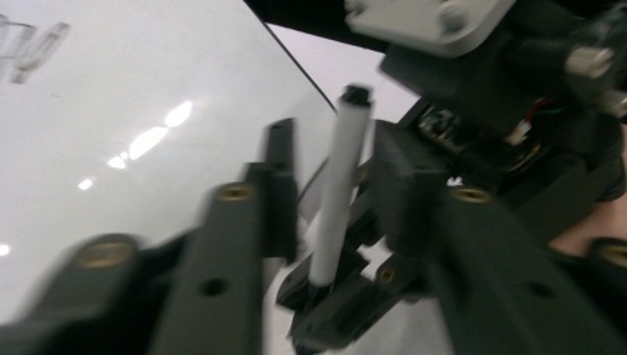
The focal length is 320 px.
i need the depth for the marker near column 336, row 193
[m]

0.101 meters

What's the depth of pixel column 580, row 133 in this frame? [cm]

9.8 centimeters

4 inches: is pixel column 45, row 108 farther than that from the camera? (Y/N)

Y

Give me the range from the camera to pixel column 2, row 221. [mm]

136 millimeters

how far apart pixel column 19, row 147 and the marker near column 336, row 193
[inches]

5.9 inches

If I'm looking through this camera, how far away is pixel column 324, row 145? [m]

0.259 meters

